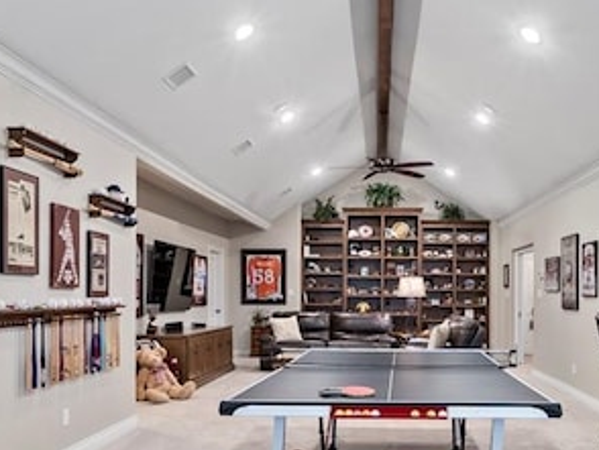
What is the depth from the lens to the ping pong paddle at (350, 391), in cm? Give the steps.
Edge pixels: (319, 391), (375, 391)
Actual size across the line of sight ~ 25.8 cm
Apparent size = 375 - 319 = 56 px
Focal length ~ 620 px
Depth = focal length * actual size / apparent size = 620 * 25.8 / 56 = 285.6 cm
